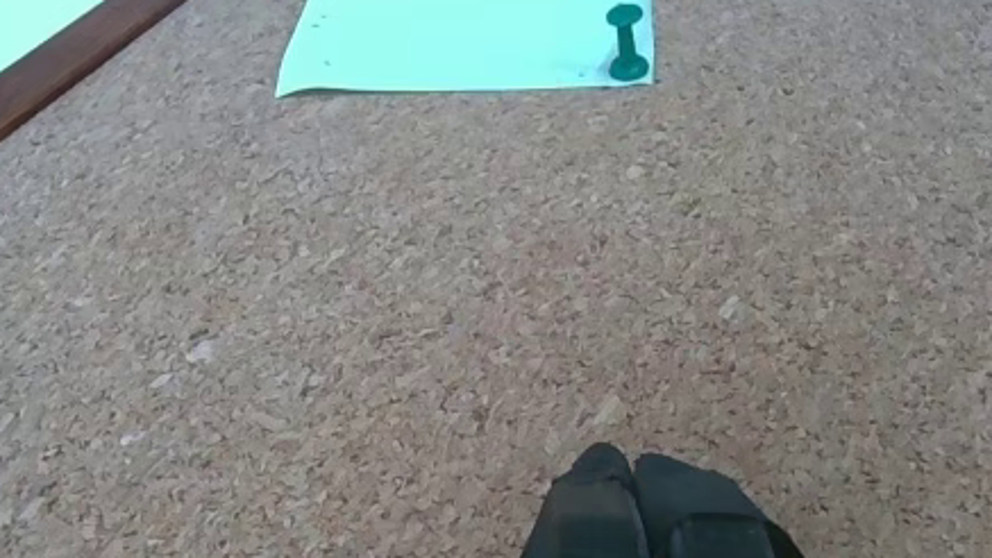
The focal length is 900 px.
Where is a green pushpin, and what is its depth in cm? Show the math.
Pixel: (627, 44)
Opposite edges: (626, 3), (629, 80)
Apparent span = √((629 - 626)² + (80 - 3)²) = 77 px
Actual span ≈ 1.6 cm
Distance = focal length × actual span / apparent span = 900 × 1.6 / 77 = 18.7 cm
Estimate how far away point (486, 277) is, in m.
0.141
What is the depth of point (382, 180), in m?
0.161
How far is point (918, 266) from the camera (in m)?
0.134
